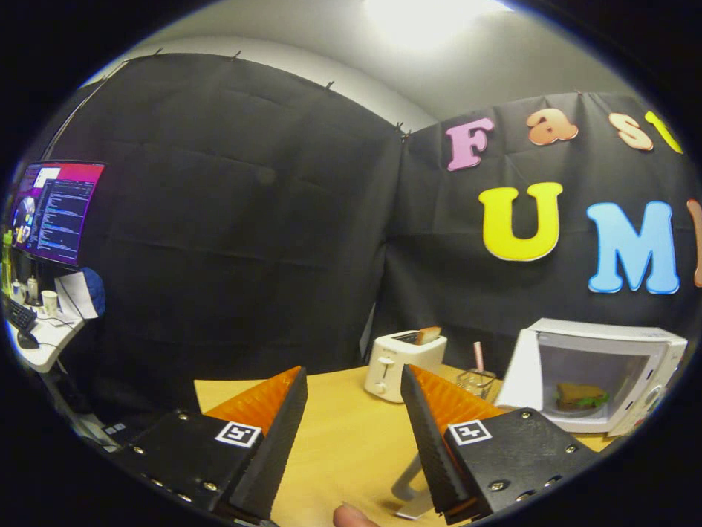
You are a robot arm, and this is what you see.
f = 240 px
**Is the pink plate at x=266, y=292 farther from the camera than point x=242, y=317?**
not in the image

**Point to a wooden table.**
x=335, y=442

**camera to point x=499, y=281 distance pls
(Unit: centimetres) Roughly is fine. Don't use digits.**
sixty-six centimetres

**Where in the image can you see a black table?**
not in this picture

